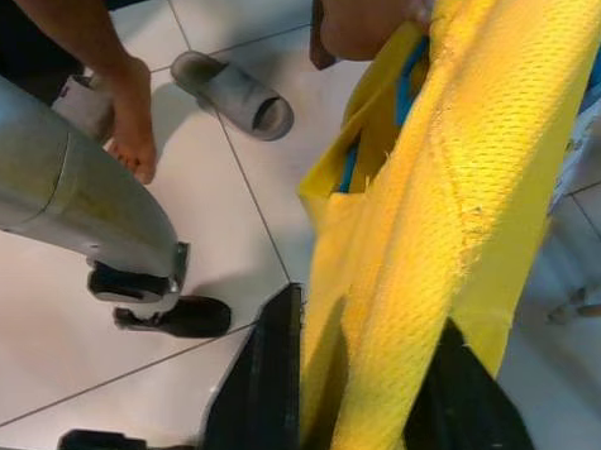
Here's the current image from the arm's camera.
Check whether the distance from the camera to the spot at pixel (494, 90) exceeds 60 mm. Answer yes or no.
Yes

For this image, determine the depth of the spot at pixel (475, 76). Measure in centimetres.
About 8.4 cm

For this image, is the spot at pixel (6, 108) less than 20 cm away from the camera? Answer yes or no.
No

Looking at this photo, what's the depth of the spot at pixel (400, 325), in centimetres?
About 6.9 cm

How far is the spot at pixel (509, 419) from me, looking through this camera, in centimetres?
About 6.7 cm

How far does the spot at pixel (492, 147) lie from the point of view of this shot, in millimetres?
About 75 mm

